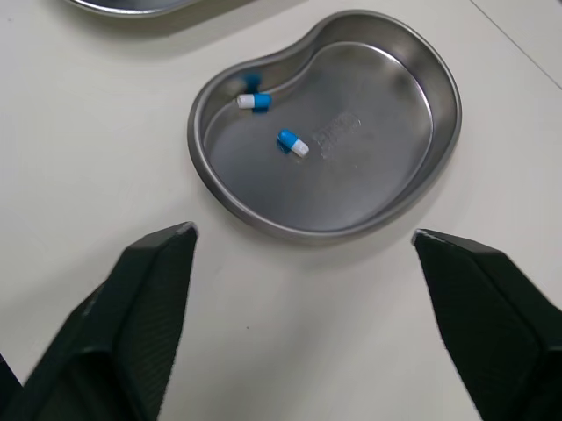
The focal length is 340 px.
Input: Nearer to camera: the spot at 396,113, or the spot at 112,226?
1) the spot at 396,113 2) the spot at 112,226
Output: 2
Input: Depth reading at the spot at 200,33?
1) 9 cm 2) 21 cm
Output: 2
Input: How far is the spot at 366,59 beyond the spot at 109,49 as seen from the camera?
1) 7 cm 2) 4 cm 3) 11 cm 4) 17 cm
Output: 2
